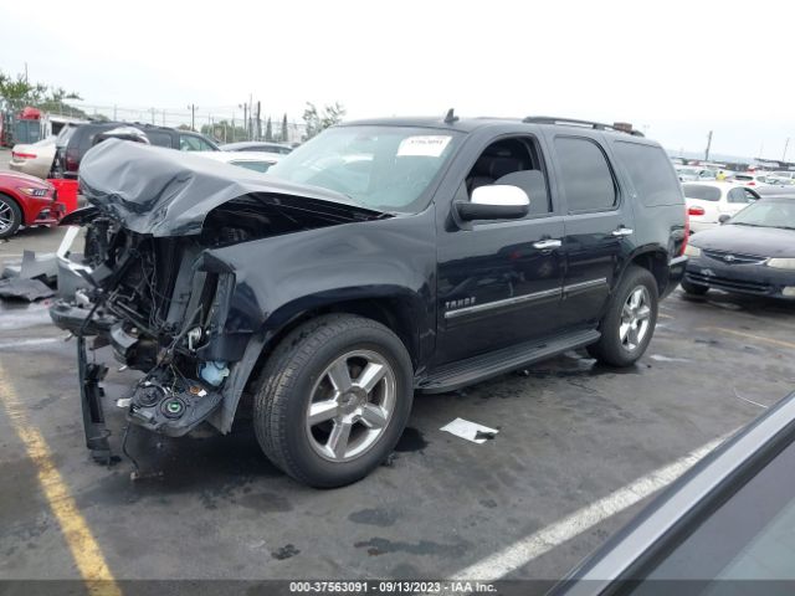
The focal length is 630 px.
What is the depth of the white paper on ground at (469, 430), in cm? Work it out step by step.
Edge pixels: (446, 424), (494, 438)
Physical size ≈ 31.0 cm
Size in pixels = √((494 - 446)² + (438 - 424)²) = 50 px
Distance from the camera = focal length · physical size / size in pixels = 630 · 31.0 / 50 = 390.6 cm
